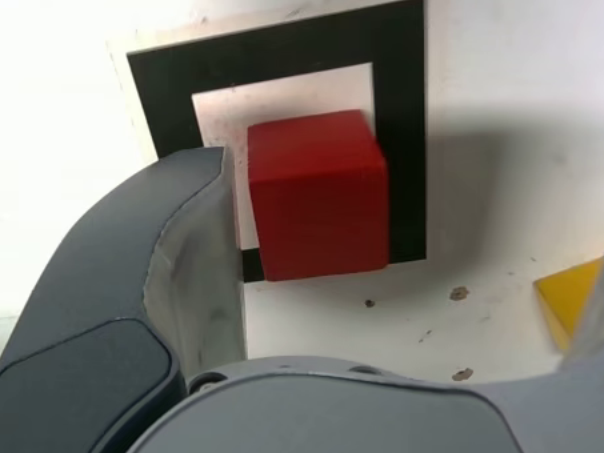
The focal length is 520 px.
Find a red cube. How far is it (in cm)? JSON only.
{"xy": [319, 185], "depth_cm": 15.3}
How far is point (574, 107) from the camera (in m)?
0.179
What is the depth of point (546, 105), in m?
0.179
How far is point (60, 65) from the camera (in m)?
0.177
